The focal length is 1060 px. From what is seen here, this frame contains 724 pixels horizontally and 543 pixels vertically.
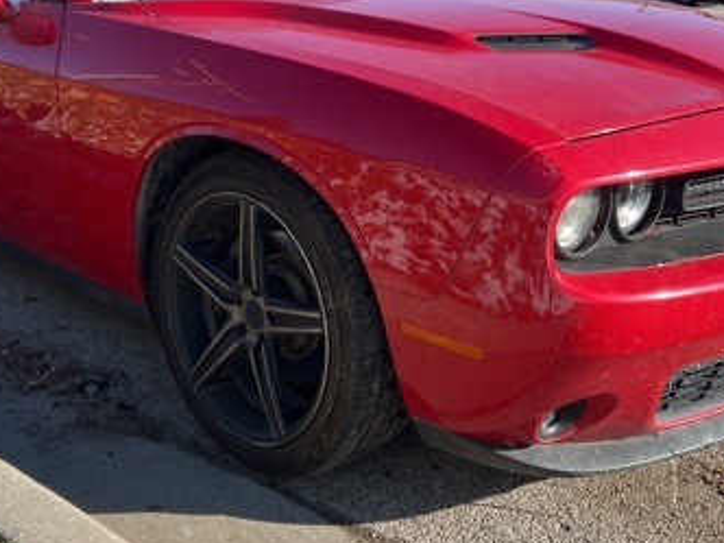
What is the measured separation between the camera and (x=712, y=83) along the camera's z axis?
2.39 m

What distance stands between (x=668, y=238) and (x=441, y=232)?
0.48m

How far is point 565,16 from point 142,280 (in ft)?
4.51

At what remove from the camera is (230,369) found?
282 cm

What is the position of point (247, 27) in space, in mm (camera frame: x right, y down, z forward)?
(-300, -640, 2743)

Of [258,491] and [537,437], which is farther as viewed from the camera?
[258,491]

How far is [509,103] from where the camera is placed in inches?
84.4

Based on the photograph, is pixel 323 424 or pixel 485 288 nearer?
pixel 485 288

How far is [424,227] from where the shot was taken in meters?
2.14

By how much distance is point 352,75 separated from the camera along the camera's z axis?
2292 mm

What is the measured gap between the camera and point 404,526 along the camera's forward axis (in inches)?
102

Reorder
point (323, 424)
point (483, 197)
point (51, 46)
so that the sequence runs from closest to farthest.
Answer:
point (483, 197) → point (323, 424) → point (51, 46)

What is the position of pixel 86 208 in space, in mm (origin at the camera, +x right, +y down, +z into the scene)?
(-780, -179, 2985)

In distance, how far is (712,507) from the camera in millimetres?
2681

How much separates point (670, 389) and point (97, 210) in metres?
1.59

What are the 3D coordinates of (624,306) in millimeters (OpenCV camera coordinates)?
(494, 64, 2029)

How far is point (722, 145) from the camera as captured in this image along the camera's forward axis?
2.17m

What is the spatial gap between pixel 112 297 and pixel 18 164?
0.53m

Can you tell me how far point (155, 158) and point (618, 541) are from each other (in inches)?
57.7

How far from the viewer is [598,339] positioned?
2.04m

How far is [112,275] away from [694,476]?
1.66 m

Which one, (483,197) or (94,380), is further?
(94,380)

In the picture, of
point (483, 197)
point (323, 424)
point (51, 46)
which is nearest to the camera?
point (483, 197)
